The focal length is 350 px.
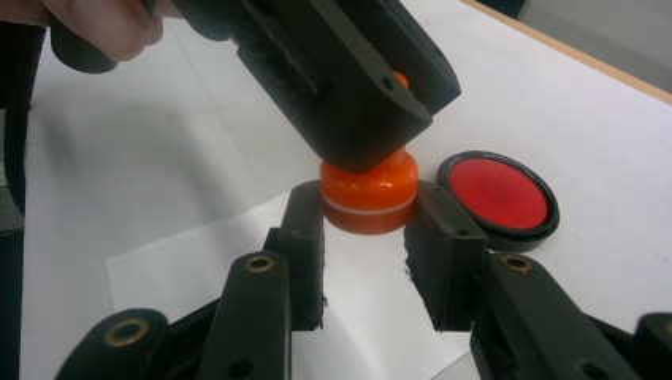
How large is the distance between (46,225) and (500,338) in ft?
0.626

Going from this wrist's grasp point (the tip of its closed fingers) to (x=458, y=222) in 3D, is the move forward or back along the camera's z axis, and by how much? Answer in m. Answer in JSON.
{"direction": "back", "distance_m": 0.036}

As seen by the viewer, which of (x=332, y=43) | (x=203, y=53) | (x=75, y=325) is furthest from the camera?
(x=203, y=53)

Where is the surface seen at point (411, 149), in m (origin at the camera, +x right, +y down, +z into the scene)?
(0.051, -0.027, 0.231)

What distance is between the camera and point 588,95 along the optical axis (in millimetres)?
318

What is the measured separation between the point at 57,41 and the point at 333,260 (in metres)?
0.146

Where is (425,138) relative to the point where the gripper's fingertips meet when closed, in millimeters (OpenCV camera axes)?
(54, -42, 129)

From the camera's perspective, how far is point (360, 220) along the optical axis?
0.075m

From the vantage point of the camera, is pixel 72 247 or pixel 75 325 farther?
pixel 72 247

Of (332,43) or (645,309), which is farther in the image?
(645,309)

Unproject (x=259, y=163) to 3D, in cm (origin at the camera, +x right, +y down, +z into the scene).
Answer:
(-4.5, -1.5, 20.4)

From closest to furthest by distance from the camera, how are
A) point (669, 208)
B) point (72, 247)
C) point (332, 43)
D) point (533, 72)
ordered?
point (332, 43), point (72, 247), point (669, 208), point (533, 72)

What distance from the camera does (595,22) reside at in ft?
4.300

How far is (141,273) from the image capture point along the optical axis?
0.488 ft

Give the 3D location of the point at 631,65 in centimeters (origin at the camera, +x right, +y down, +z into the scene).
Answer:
(109.0, -45.6, 126.0)

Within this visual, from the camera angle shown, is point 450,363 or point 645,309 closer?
point 450,363

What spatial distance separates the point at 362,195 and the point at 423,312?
102mm

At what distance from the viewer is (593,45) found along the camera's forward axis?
4.388 feet

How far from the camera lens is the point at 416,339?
14.2 cm

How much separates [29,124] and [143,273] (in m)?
0.136

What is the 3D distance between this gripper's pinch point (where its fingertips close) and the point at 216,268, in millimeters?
80

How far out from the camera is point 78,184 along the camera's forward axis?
0.178 meters

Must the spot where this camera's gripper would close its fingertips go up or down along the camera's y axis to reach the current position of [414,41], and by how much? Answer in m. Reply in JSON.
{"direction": "up", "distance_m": 0.042}

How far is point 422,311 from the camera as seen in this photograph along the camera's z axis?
151 millimetres

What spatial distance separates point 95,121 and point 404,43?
21.1 centimetres

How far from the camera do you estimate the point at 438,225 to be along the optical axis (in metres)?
0.077

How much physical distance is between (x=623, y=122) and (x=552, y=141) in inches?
3.53
